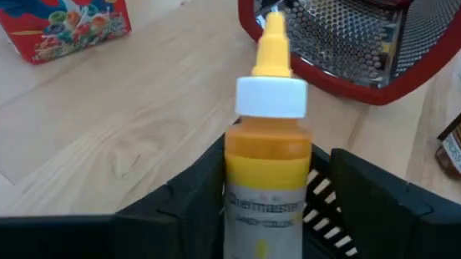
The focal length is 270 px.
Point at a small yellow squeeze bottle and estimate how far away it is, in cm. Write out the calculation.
Location: (264, 159)
Endpoints: (226, 135), (309, 136)
Size in the image = sqrt((309 - 226)^2 + (136 - 135)^2) = 83 px
True size: about 2.9 cm
Depth = focal length * true size / size in the image = 270 * 2.9 / 83 = 9.4 cm
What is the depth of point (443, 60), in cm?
16.8
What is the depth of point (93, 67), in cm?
18.6
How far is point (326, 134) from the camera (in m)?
0.20
